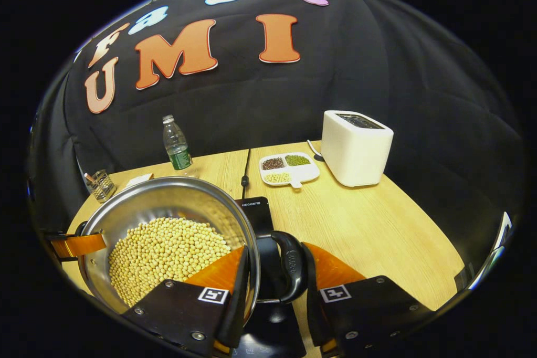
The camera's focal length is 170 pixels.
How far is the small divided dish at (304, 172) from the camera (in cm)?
46.7
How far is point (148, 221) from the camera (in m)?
0.214
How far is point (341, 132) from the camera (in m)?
0.326
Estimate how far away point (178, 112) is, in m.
0.558
